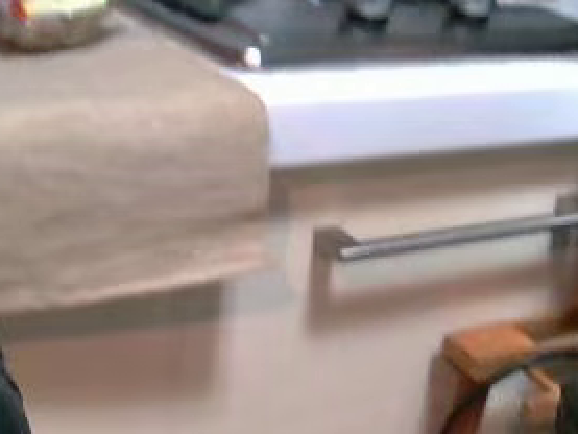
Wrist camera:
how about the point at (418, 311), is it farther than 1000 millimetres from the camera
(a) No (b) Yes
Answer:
(a)
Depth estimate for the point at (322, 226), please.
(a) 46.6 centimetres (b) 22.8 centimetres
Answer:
(a)
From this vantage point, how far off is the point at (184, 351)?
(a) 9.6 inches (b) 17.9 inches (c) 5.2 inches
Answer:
(b)
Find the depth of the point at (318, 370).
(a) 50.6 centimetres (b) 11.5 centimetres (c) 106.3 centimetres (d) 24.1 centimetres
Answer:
(a)
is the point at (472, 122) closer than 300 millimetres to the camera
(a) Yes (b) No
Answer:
(b)
